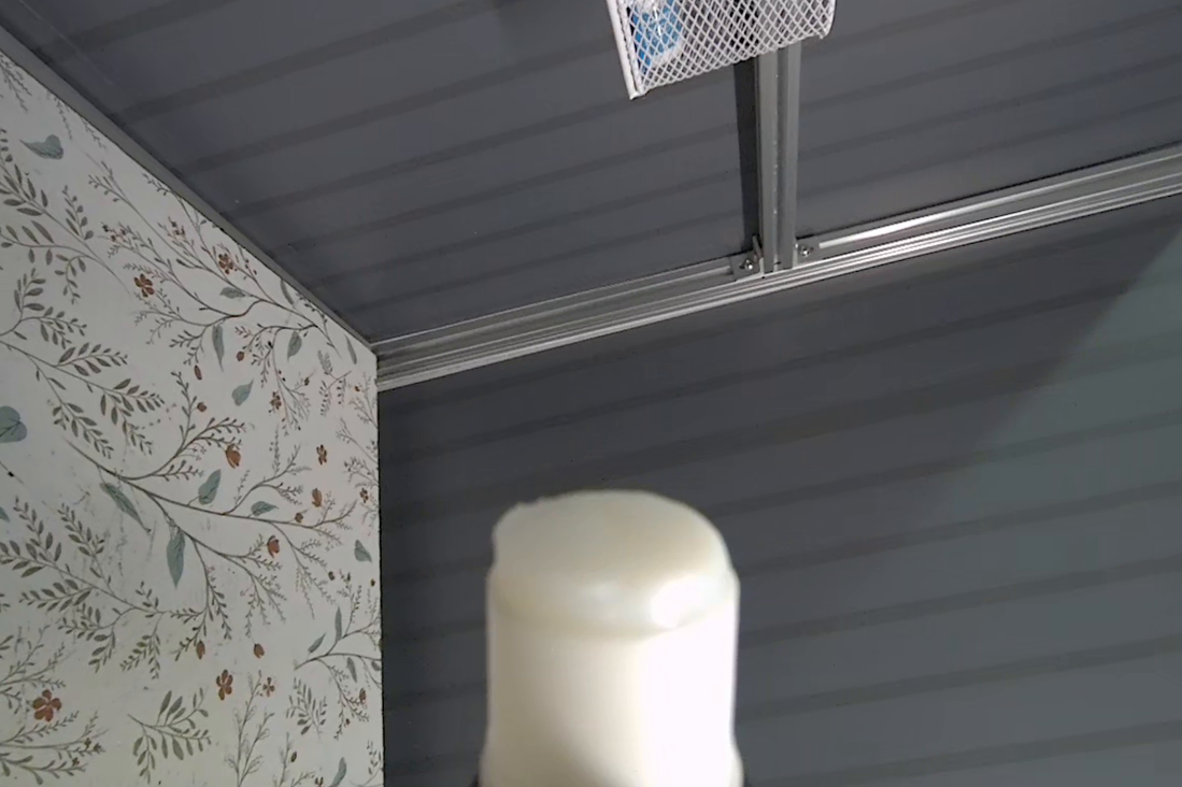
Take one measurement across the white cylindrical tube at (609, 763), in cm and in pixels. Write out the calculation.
Physical size ~ 2.5 cm
Edge pixels: (482, 763), (739, 763)
Size in the image = 739 - 482 = 257 px
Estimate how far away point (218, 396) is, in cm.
53.7
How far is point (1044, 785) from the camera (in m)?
0.568
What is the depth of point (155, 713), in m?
0.430
